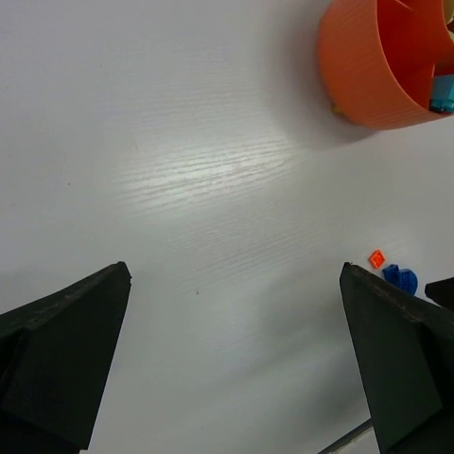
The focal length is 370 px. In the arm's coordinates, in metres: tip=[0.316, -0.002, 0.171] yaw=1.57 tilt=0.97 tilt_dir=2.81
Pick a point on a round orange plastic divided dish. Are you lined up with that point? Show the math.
Round orange plastic divided dish: at (388, 66)
Spot straight below the gripper: (153, 256)
Gap right in the picture ~ 0.164 m
Gap up in the picture ~ 0.146 m
Picture right, in the arm's axes = (cos(yaw), sin(yaw)) = (cos(1.57), sin(1.57)) = (0.001, 1.000)
Picture up, in the arm's axes = (-sin(yaw), cos(yaw)) = (-1.000, 0.001)
Move = gap right * picture right + gap up * picture up = 0.164 * (0.001, 1.000) + 0.146 * (-1.000, 0.001) = (-0.146, 0.164) m
New position = tip + move = (0.316, -0.002) + (-0.146, 0.164) = (0.170, 0.162) m
Distance to move = sqrt((-0.146)**2 + 0.164**2) = 0.220 m
Lined up (within 0.02 m)? 0.220 >= 0.02, so no
